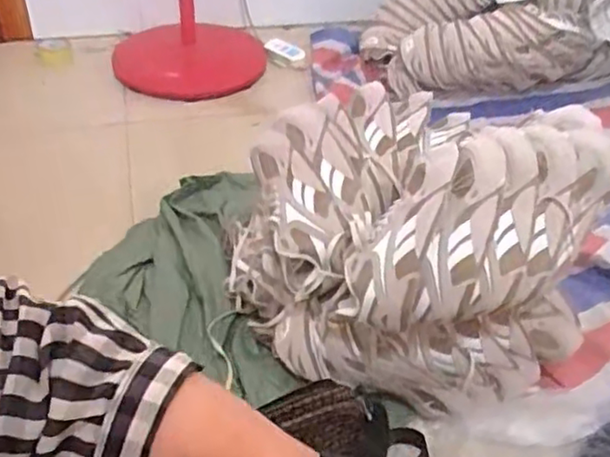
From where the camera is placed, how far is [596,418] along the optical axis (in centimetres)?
93.4

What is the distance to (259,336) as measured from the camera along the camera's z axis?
99.6 centimetres

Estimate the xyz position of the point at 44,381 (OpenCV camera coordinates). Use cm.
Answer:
(-11.5, 6.8, 28.1)

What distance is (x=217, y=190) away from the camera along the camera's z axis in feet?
4.417

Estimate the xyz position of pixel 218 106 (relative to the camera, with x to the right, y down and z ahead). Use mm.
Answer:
(-227, -320, 1713)

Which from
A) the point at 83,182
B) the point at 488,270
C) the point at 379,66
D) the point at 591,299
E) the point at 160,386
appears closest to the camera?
the point at 160,386

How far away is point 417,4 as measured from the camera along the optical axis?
1.813 m

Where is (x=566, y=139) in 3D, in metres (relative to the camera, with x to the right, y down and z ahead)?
(0.311, -0.106, 0.806)

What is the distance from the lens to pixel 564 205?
0.800 metres

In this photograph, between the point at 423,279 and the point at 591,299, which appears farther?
the point at 591,299

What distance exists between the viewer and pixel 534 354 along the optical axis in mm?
940

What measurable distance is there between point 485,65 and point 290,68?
0.553 m

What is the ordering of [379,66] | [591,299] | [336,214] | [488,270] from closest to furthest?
[488,270]
[336,214]
[591,299]
[379,66]

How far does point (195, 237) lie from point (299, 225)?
372 millimetres

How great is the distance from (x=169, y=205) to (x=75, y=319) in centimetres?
97.6

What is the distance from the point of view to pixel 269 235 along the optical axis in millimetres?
954

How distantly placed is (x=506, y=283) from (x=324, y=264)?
230 millimetres

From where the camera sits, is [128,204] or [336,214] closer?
[336,214]

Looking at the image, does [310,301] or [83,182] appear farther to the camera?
[83,182]

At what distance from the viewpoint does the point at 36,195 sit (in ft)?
5.062

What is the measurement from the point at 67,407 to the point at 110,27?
2718 mm

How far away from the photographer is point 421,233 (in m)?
0.770

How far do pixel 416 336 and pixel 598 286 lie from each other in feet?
1.541
